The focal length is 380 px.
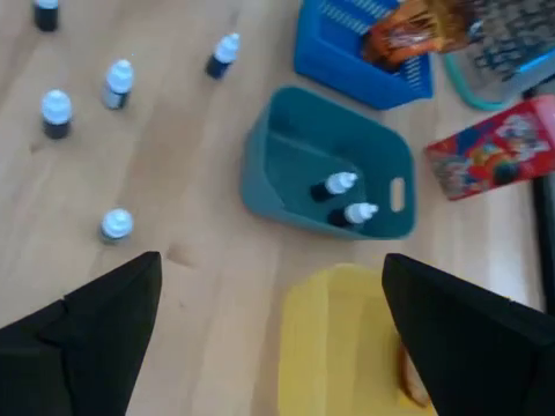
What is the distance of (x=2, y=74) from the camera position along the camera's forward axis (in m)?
0.248

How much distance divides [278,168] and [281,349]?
15.7cm

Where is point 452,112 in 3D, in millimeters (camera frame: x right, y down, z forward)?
(233, -128, 526)

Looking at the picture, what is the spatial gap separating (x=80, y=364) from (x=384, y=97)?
0.411 m

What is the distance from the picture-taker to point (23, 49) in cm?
26.0

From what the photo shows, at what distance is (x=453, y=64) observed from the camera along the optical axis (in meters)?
0.546

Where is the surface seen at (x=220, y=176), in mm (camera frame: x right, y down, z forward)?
(-49, -27, 317)

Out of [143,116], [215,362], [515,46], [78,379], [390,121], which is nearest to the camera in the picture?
[78,379]

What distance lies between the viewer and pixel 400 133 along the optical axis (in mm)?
459

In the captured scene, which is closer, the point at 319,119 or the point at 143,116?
the point at 143,116

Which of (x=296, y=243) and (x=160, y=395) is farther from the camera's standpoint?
(x=296, y=243)

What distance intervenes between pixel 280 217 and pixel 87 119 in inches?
6.68

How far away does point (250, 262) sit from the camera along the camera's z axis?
0.311 metres

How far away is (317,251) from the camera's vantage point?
349mm

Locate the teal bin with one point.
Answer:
(328, 168)

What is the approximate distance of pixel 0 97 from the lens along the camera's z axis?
0.244 meters

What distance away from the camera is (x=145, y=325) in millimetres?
90

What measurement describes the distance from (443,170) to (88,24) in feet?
1.318
